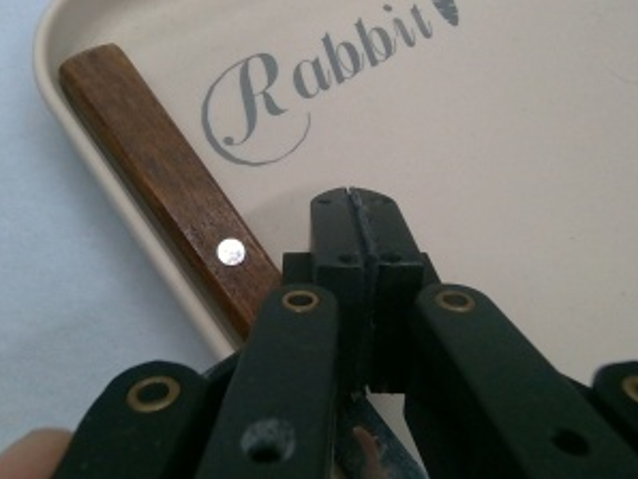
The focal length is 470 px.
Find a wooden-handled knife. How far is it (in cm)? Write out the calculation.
Pixel: (170, 191)
Endpoints: (144, 208), (204, 167)
Size in the image = √((204 - 144)² + (208 - 167)²) = 73 px
Physical size ≈ 1.6 cm
Depth = focal length · physical size / size in the image = 470 · 1.6 / 73 = 10.3 cm
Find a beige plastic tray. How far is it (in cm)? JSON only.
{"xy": [596, 159], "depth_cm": 14.2}
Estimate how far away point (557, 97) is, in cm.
14.9
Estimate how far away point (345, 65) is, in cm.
13.8
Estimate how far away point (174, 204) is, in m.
0.099
